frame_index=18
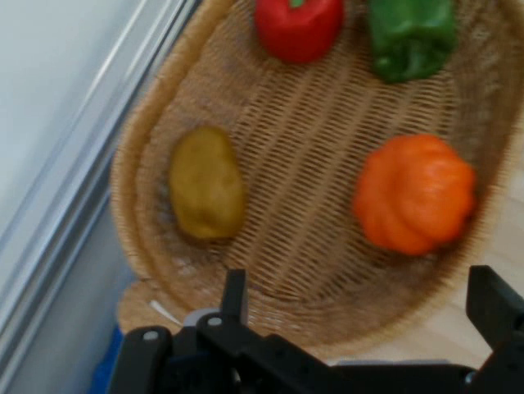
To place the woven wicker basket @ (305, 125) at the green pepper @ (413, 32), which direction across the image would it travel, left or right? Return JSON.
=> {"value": "right"}
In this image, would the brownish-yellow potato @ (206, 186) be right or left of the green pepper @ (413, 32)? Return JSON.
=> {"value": "left"}
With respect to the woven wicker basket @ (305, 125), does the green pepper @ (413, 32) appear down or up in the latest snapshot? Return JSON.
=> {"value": "up"}
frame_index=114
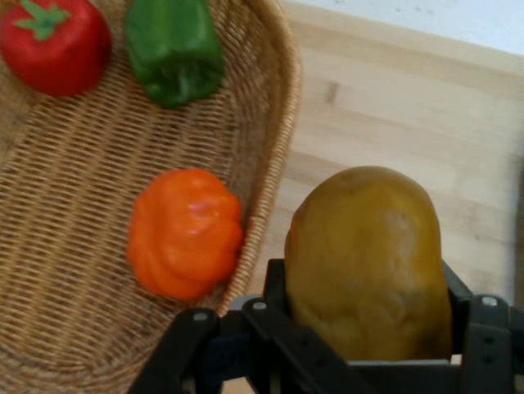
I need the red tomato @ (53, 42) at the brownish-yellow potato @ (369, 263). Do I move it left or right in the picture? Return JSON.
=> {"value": "right"}
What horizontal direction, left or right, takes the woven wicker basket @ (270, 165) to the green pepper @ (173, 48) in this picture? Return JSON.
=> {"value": "left"}
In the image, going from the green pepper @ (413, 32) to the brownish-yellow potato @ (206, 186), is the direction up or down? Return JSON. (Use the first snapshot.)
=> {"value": "down"}
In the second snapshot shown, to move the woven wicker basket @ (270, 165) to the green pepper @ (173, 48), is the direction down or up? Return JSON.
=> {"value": "up"}
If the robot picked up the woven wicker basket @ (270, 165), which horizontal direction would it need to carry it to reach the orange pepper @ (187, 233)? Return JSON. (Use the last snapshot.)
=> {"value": "left"}
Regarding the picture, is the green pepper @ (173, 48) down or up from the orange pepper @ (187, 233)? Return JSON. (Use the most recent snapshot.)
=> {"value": "up"}
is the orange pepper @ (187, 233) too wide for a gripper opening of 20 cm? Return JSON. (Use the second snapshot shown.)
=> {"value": false}
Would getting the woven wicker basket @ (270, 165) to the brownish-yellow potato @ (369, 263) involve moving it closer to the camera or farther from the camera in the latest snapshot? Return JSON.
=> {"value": "closer"}
